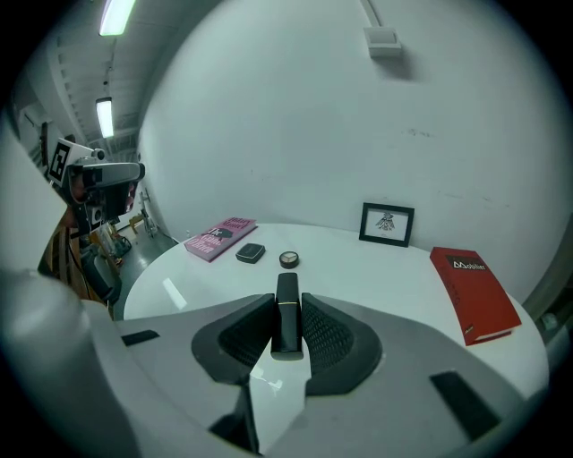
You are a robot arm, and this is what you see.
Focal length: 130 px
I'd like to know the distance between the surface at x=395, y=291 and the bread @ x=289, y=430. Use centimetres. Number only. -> Not in this picture
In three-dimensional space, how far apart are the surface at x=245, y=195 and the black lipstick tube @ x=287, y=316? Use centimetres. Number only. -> 61
